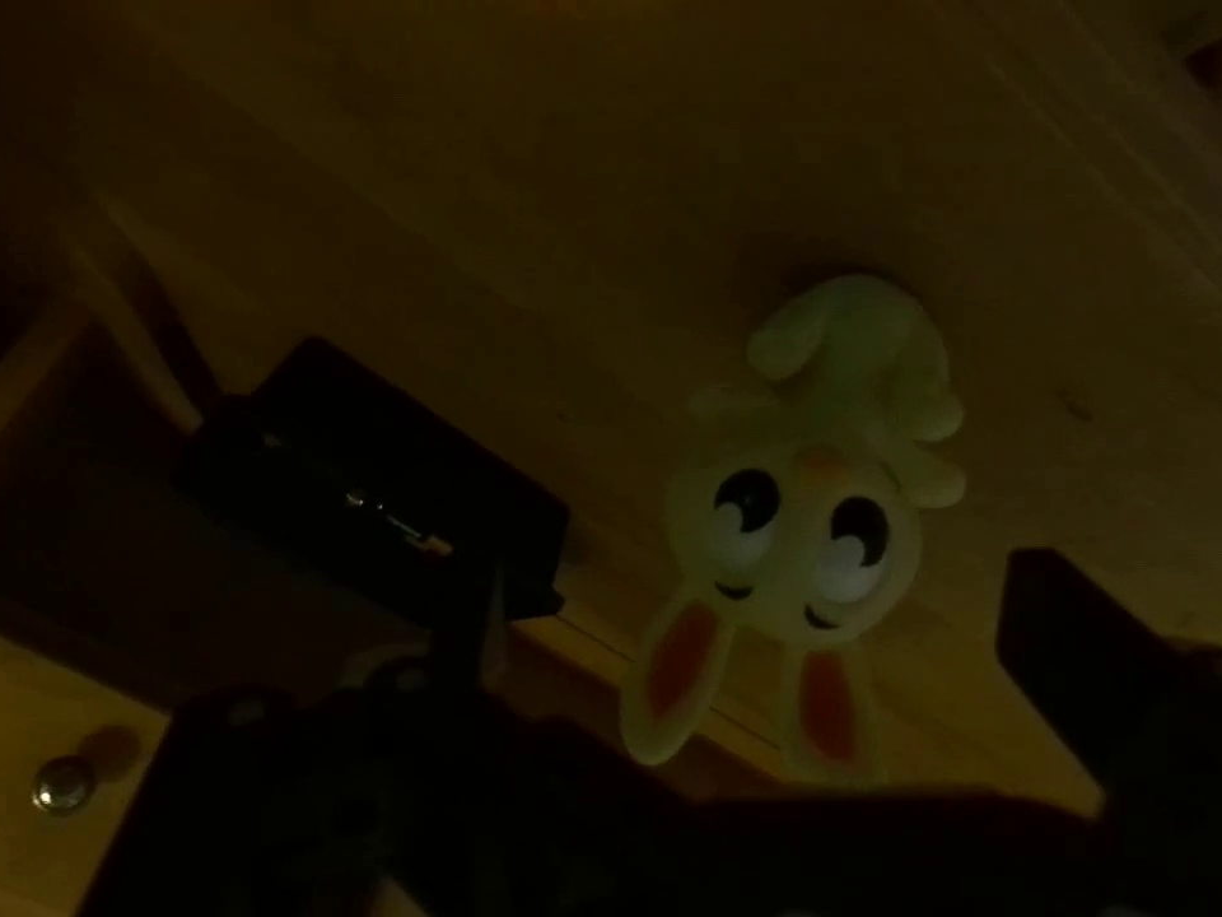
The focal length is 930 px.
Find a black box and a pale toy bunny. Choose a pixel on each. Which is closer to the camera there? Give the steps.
Black box: at (387, 460), depth ≈ 40.5 cm
Pale toy bunny: at (794, 549), depth ≈ 19.4 cm
Comparison: 19.4 < 40.5
Closer: pale toy bunny
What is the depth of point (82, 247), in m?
0.383
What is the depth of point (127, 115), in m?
0.316
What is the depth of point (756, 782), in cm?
66.5
